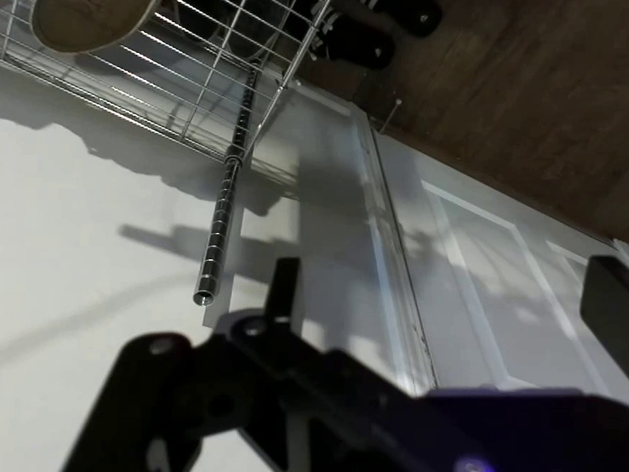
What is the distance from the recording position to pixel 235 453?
0.477 m

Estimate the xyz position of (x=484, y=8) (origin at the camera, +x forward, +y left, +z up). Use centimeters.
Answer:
(125.6, -41.7, 56.0)

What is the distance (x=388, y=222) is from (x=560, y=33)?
2.502 feet

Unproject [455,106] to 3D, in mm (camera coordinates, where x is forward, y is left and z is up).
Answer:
(1405, -385, 353)

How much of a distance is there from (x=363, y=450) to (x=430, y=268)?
2.921 ft

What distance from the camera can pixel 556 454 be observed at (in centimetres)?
8.0

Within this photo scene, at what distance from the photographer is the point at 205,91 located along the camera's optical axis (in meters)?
1.024

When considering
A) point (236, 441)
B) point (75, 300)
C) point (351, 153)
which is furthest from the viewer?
point (351, 153)

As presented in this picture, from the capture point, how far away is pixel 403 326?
74.9cm

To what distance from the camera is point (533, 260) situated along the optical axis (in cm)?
121.7

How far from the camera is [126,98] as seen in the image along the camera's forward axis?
86.2cm

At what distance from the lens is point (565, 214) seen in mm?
1621

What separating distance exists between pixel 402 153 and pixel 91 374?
1.020 metres

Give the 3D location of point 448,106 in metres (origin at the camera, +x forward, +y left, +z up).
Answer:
(1.405, -0.365, 0.353)

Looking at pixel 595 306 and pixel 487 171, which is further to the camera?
pixel 487 171

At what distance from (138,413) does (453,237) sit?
3.473 ft

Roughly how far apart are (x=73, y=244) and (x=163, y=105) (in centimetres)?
40.1

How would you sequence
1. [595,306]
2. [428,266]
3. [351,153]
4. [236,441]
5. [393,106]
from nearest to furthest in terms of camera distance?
[595,306] → [236,441] → [428,266] → [351,153] → [393,106]

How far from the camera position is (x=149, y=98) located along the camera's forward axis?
899 mm

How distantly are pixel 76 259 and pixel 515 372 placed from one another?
648 millimetres

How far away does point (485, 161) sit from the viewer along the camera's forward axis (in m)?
1.506

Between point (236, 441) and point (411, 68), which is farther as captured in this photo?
point (411, 68)

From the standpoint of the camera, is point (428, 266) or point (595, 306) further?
point (428, 266)
